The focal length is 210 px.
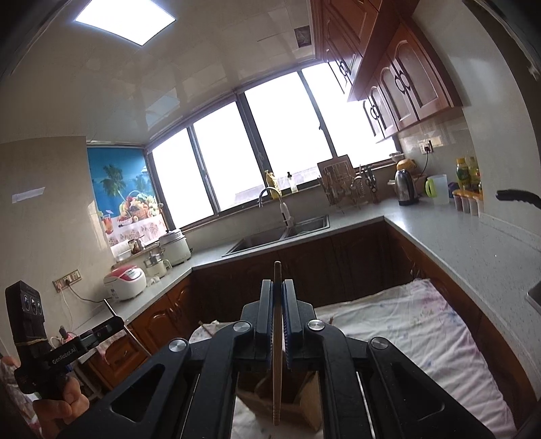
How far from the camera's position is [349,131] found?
5.146 ft

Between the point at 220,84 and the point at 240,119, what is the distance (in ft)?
1.314

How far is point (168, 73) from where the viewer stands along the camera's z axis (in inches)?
39.95

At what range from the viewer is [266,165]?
1.782 m

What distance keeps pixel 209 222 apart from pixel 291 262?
108.0 centimetres

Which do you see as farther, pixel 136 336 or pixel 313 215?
pixel 313 215

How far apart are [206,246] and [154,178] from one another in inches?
39.21

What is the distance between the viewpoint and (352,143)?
5.205 ft

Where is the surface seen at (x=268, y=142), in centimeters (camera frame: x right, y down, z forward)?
(-5.7, -79.3, 173.8)

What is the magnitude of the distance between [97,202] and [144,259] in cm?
68.2

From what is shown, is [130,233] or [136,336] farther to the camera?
[130,233]

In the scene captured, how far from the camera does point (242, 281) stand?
54.55 inches

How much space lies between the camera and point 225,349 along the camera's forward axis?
64 mm

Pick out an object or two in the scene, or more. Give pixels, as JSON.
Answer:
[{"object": "wooden chopstick", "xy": [277, 364]}]

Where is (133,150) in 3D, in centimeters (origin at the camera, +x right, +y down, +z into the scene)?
(-155.9, -89.4, 177.2)

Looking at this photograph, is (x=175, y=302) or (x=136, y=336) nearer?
(x=136, y=336)

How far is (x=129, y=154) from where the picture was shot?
1717mm

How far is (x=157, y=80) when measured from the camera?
1034 mm
